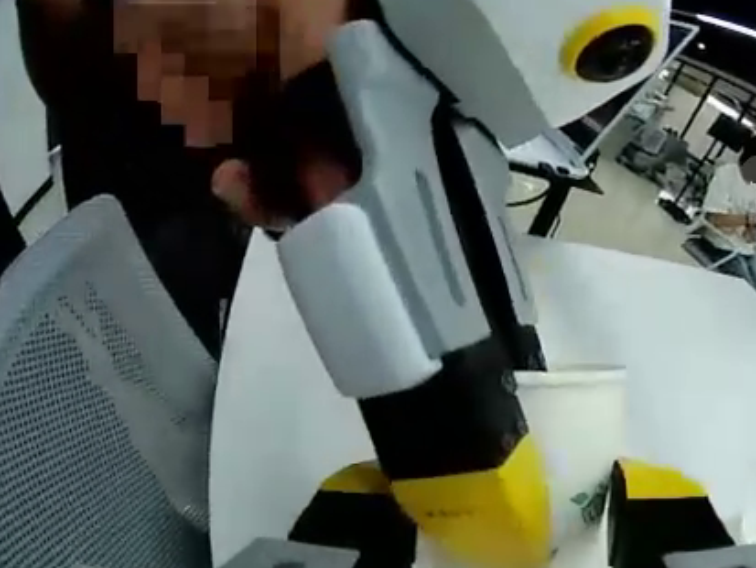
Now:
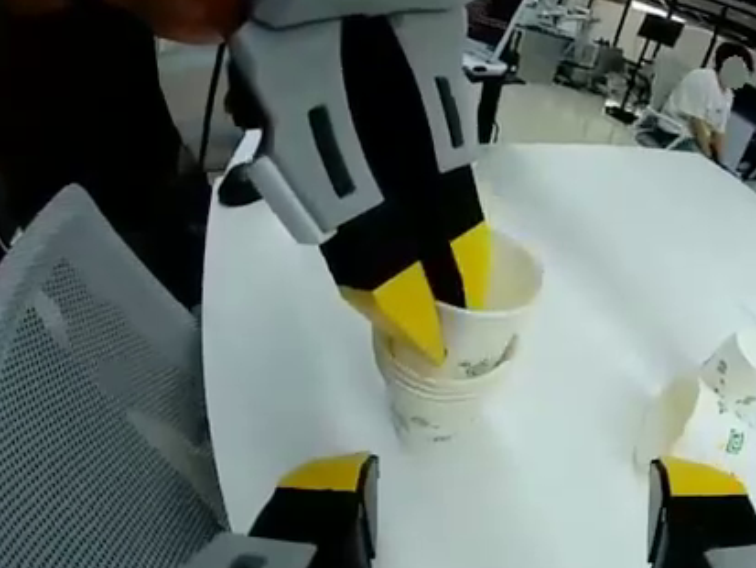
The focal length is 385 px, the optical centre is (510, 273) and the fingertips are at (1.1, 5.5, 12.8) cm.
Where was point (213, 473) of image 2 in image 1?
[204, 527]
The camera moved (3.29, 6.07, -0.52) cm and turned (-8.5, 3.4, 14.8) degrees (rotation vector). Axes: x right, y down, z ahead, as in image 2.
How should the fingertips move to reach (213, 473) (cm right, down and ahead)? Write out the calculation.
In image 1: (204, 527)
Lens distortion: too large to triangulate
Depth: about 17.8 cm
Right of the camera: about -20.4 cm
Down from the camera: about 13.7 cm
From the fingertips = (right, down, depth) - fingertips = (-20.4, 13.7, 17.8) - (1.1, 5.5, 12.8) = (-21.5, 8.2, 5.0) cm
Would the fingertips close on that exact spot? no
